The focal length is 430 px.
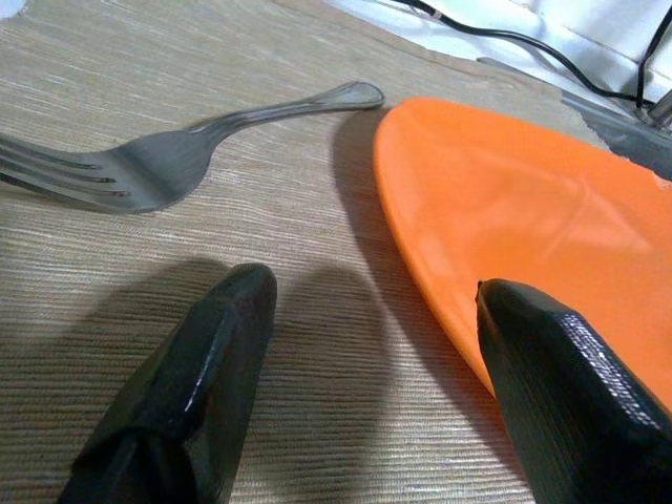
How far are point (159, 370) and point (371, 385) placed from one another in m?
0.056

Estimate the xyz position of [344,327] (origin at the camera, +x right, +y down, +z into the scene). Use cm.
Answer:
(0.1, 1.9, 11.2)

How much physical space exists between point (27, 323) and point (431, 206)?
0.123 metres

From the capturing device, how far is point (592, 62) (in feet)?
1.508

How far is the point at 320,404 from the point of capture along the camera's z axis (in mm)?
96

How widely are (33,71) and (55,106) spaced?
0.70 inches

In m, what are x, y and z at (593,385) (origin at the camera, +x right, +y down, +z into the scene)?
(0.036, 0.019, 0.061)

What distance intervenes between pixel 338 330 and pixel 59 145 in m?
0.088

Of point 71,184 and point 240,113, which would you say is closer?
point 71,184

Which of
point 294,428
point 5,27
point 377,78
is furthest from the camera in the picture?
point 377,78

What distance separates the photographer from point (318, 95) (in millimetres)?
189

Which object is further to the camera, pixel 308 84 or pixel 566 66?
pixel 566 66

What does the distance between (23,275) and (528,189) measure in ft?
0.649

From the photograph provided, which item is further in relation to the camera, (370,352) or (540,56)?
(540,56)

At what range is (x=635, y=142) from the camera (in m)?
0.432

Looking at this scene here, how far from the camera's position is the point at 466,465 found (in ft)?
0.326

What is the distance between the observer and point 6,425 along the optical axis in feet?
0.236

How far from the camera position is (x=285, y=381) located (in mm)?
96

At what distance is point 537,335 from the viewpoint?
7.3cm

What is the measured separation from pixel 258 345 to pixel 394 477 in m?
0.040

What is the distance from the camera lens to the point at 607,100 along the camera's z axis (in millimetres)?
469

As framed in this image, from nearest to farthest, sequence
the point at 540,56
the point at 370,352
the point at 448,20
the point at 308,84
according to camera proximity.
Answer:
the point at 370,352 < the point at 308,84 < the point at 448,20 < the point at 540,56

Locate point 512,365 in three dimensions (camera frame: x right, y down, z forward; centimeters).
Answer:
(3.3, 2.2, 8.3)
